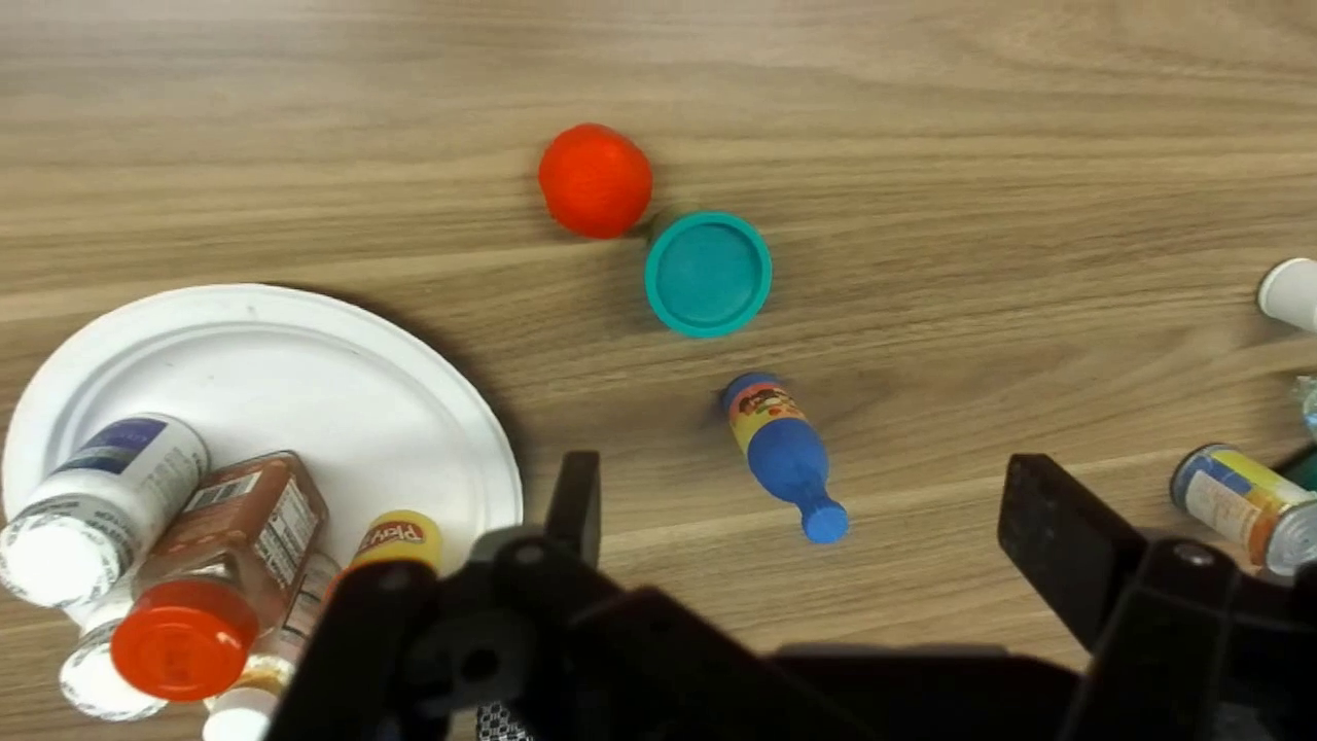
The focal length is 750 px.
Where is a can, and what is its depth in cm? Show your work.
Pixel: (1244, 507)
Edges: (1232, 541), (1270, 468)
Apparent size = √((1270 − 1232)² + (541 − 468)²) = 82 px
True size ≈ 4.3 cm
Distance = focal length × true size / apparent size = 750 × 4.3 / 82 = 39.3 cm
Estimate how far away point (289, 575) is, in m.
0.32
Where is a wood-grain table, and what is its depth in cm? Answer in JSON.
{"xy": [586, 385], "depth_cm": 36.6}
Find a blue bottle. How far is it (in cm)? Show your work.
Pixel: (782, 449)
Edges: (754, 476), (822, 442)
Apparent size = √((822 − 754)² + (476 − 442)²) = 76 px
True size ≈ 3.2 cm
Distance = focal length × true size / apparent size = 750 × 3.2 / 76 = 31.6 cm
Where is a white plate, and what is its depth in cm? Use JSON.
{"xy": [340, 372], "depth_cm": 34.1}
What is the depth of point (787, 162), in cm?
33.7
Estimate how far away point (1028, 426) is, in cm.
41.4
